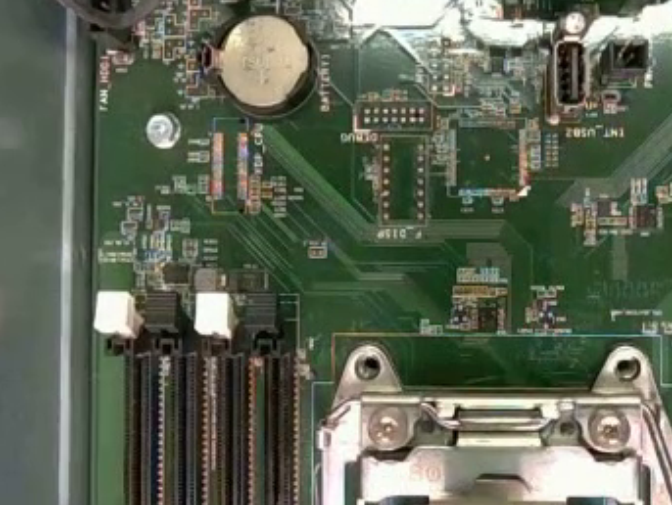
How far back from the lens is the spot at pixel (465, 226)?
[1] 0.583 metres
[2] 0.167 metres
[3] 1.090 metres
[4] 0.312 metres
2
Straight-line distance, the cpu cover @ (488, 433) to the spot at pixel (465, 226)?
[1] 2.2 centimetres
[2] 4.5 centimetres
2
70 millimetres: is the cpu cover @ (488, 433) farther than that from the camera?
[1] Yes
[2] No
1
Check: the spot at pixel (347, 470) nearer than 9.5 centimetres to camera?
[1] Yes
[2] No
2
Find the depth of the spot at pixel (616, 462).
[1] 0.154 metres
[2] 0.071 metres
1
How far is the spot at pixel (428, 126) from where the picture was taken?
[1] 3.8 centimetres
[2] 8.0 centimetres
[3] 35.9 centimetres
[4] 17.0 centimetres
4
